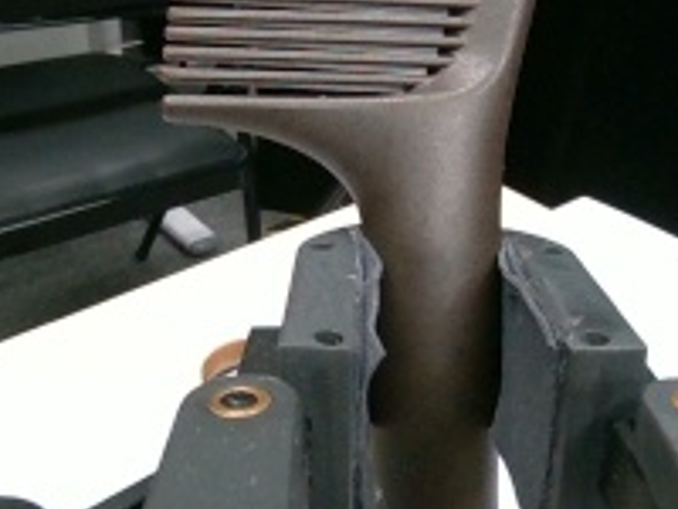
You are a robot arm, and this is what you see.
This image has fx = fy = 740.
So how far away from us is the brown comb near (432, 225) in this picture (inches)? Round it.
around 4 inches

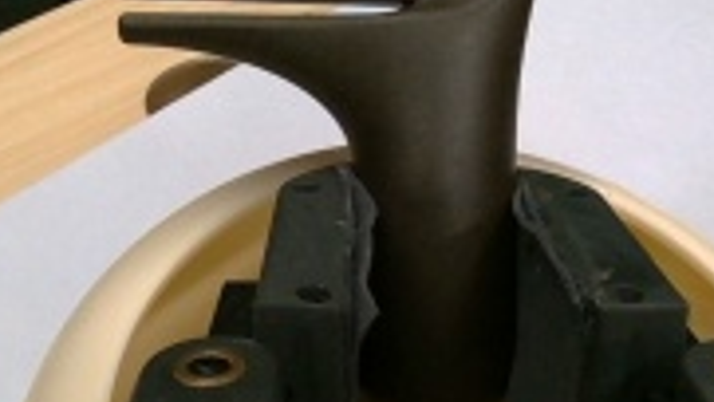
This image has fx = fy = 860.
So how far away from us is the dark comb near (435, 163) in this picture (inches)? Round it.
around 4 inches

